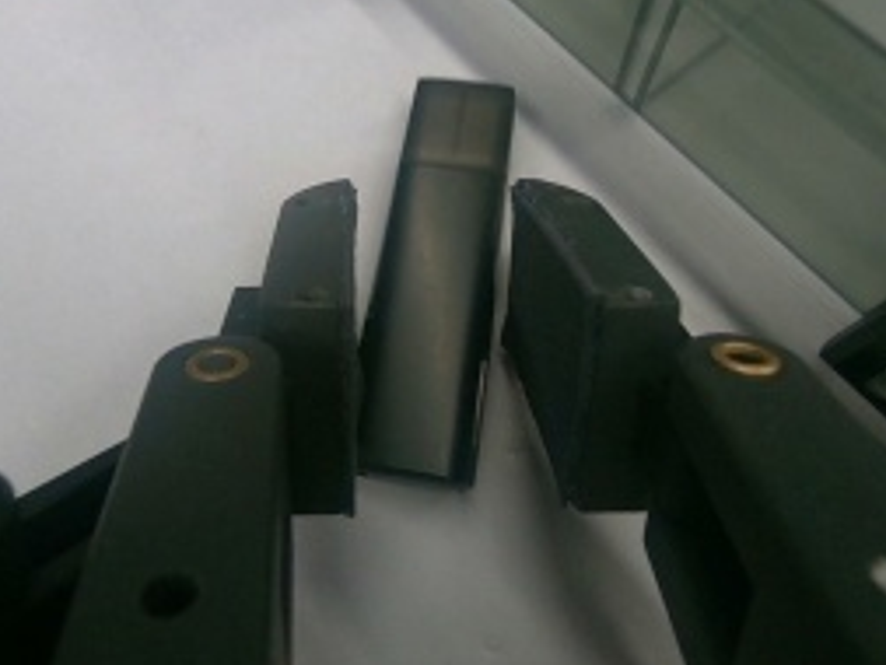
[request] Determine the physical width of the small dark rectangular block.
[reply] roughly 15 millimetres
